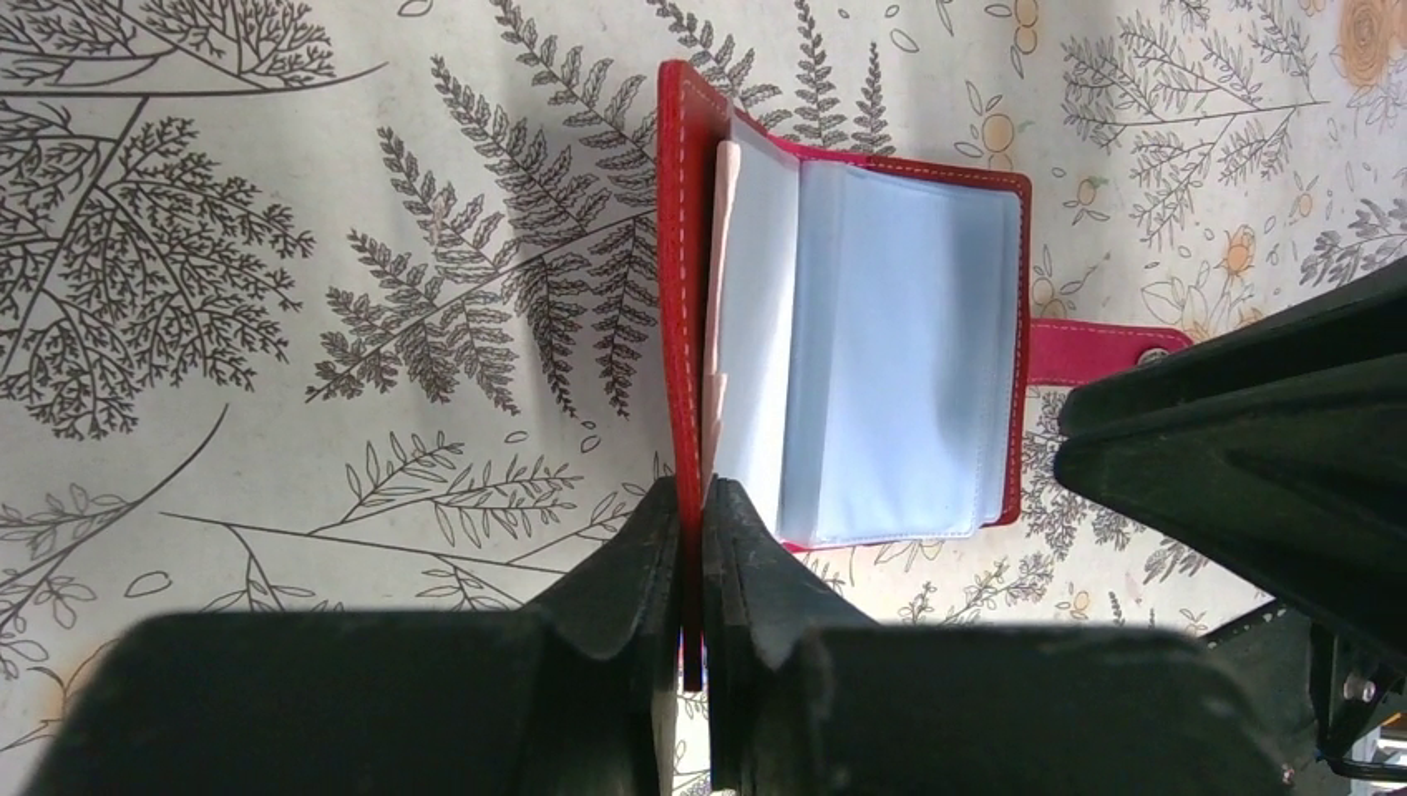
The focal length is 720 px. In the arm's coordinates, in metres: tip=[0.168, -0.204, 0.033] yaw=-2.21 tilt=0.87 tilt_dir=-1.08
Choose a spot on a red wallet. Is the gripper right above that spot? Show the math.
Red wallet: pixel (1072, 352)
Where the gripper would land: (650, 473)
Error right in the picture ≈ 0.141 m
Error up in the picture ≈ 0.029 m
Picture right, in the arm's axes = (cos(yaw), sin(yaw)) = (cos(-2.21), sin(-2.21)) = (-0.597, -0.803)
Picture up, in the arm's axes = (-sin(yaw), cos(yaw)) = (0.803, -0.597)
Move = error right * picture right + error up * picture up = 0.141 * (-0.597, -0.803) + 0.029 * (0.803, -0.597) = (-0.061, -0.131) m
Target = tip + move = (0.168, -0.204) + (-0.061, -0.131) = (0.107, -0.335) m
Distance to move = sqrt((-0.061)^2 + (-0.131)^2) = 0.145 m
Lined up (within 0.02 m)? 0.145 >= 0.02, so no
